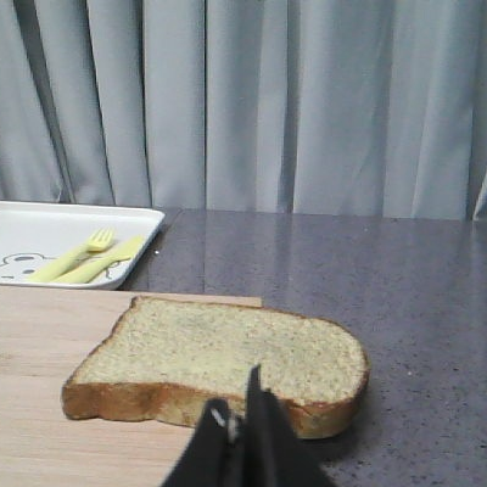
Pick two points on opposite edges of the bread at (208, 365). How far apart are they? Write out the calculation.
Physical size: about 14.0 cm
Edges: (88, 355), (366, 379)
Apparent size = sqrt((366 - 88)^2 + (379 - 355)^2) = 279 px
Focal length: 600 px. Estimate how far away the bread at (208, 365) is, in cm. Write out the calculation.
Distance from the camera = focal length * physical size / apparent size = 600 * 14.0 / 279 = 30.1 cm
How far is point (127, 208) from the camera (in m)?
0.699
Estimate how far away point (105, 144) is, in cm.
77.0
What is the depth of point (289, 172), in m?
0.764
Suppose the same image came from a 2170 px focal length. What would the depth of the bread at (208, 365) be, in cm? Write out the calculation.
Distance from the camera = focal length * physical size / apparent size = 2170 * 14.0 / 279 = 108.9 cm
